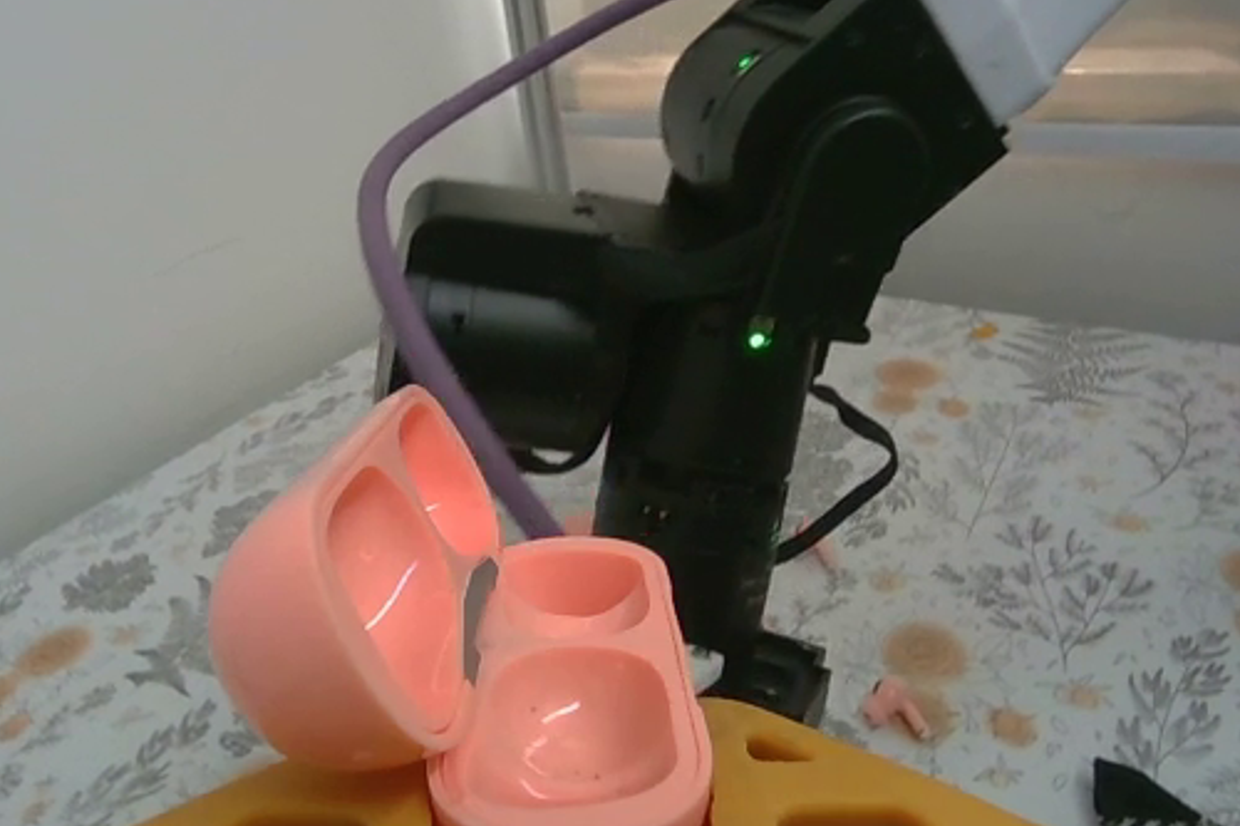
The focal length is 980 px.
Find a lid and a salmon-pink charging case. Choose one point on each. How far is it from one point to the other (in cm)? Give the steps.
Lid: at (336, 613), depth: about 6.8 cm
Salmon-pink charging case: at (574, 767), depth: about 7.9 cm
Difference in the image plane: about 2.2 cm
Depth difference = 7.9 - 6.8 = 1.1 cm
Straight-line distance = sqrt(difference in the image plane^2 + depth difference^2) = sqrt(2.2^2 + 1.1^2) = 2.5 cm
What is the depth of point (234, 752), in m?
0.481
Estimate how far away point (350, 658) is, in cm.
6.8
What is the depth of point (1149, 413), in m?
0.619
